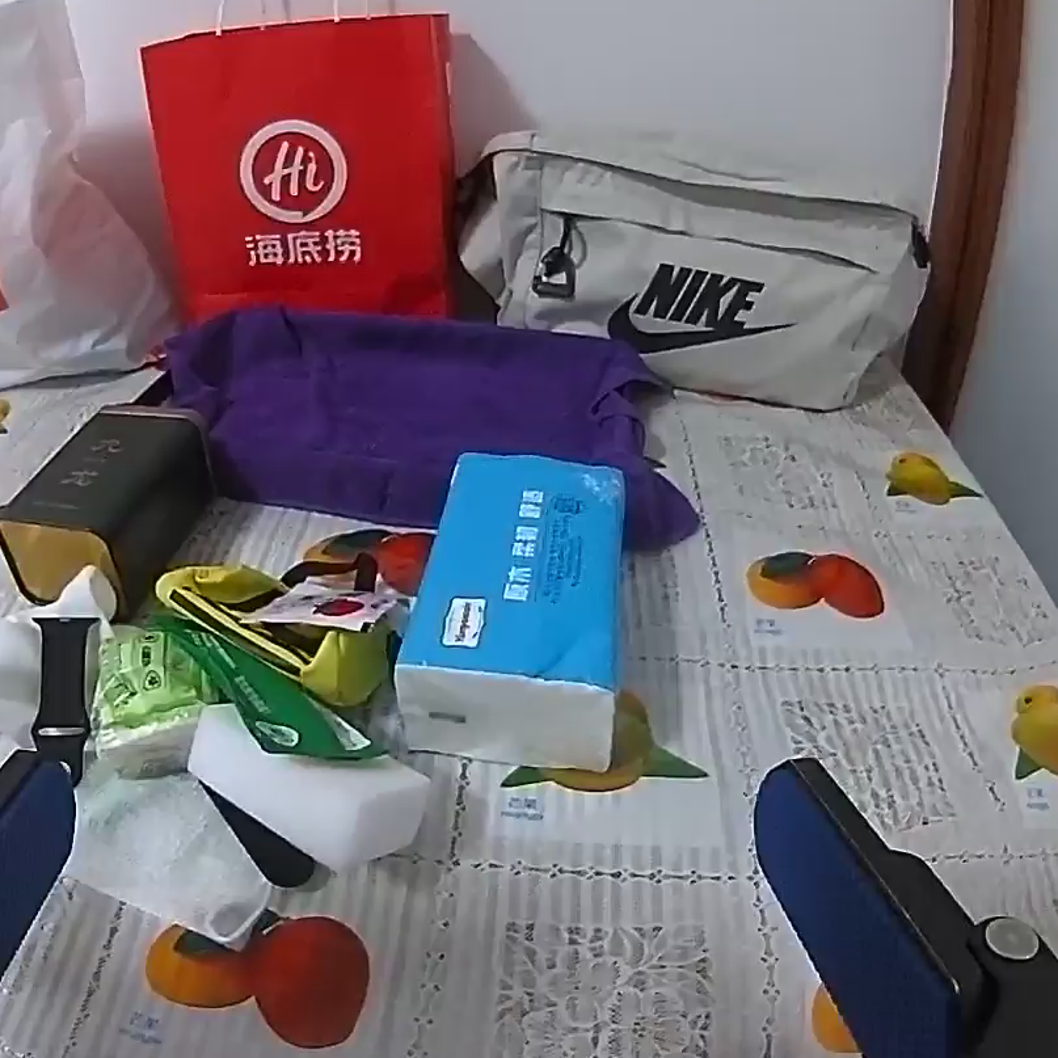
Of the red paper bag at [306, 154] and the blue tissue pack, the one sitting further away is the red paper bag.
The white plastic bag at [21, 278] is at a depth of 0.563 meters.
The width of the blue tissue pack is 0.085 meters.
